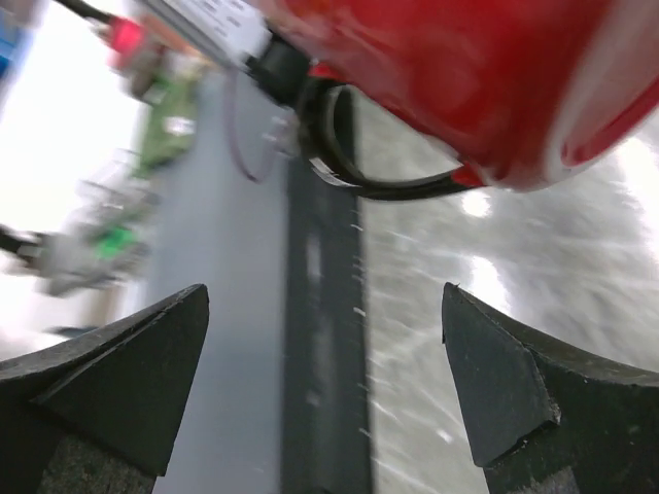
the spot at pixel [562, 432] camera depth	7 cm
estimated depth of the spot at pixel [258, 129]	70 cm
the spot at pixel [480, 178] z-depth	9 cm
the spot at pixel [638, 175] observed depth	32 cm
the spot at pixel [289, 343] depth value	49 cm
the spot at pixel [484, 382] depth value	10 cm
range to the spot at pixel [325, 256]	50 cm
